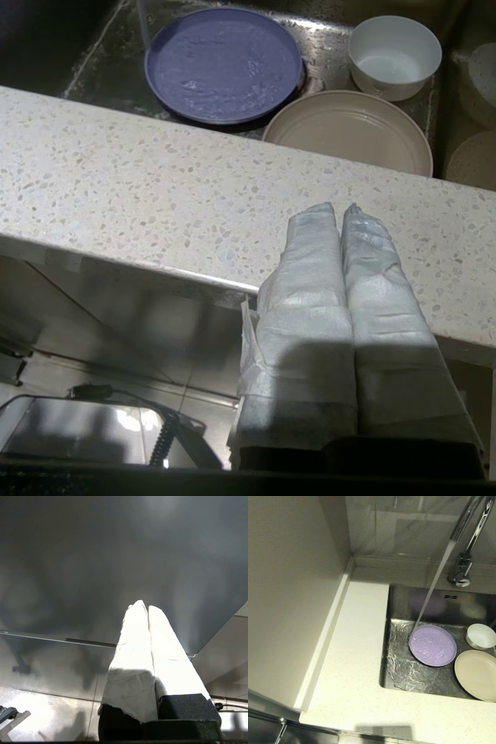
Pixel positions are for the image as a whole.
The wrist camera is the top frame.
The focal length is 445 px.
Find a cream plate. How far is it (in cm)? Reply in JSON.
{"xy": [347, 130], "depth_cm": 54.5}
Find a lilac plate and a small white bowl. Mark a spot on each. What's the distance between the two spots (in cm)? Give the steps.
Lilac plate: pixel (222, 64), depth ≈ 57.2 cm
Small white bowl: pixel (394, 56), depth ≈ 60.0 cm
Gap in the image plane ≈ 23.0 cm
Depth gap = 60.0 - 57.2 = 2.8 cm
Distance = sqrt(gap in the image plane^2 + depth gap^2) = sqrt(23.0^2 + 2.8^2) = 23.2 cm
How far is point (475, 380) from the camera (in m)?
0.255
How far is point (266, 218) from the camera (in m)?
0.250
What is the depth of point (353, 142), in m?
0.538
